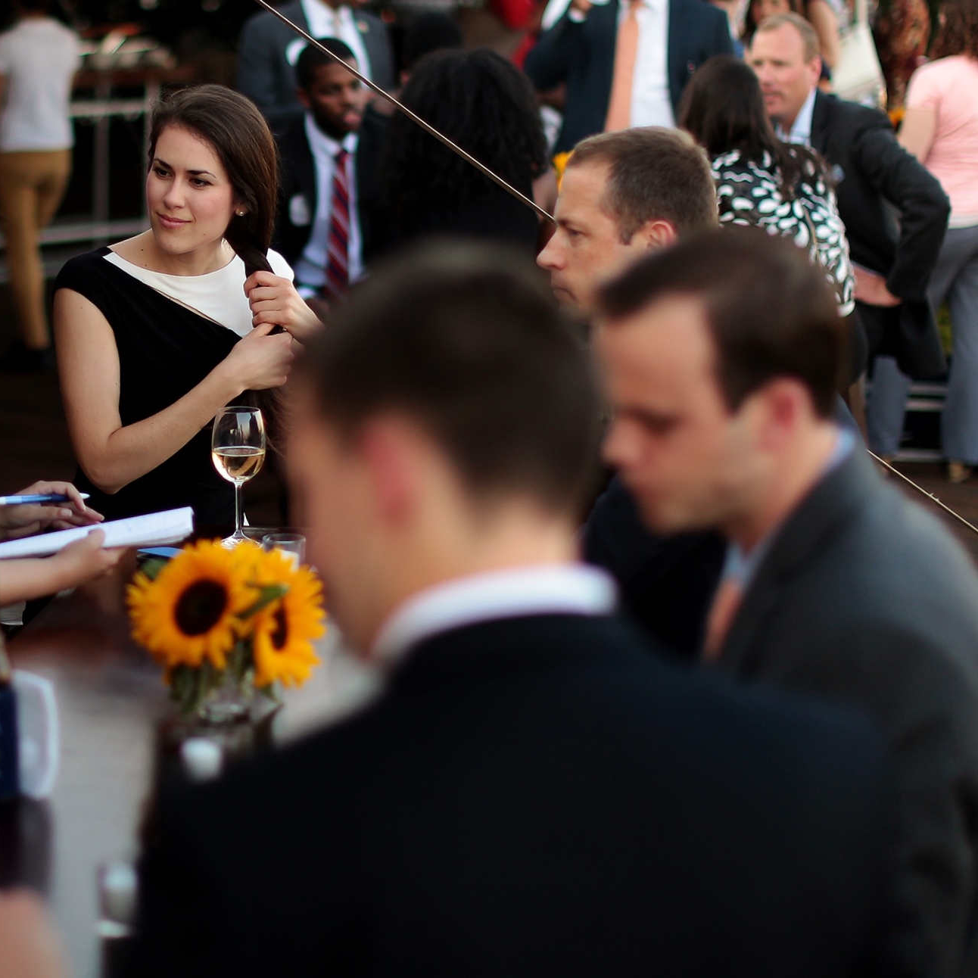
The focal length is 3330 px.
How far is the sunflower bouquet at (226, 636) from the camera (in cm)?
390.6
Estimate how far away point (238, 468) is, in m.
5.535
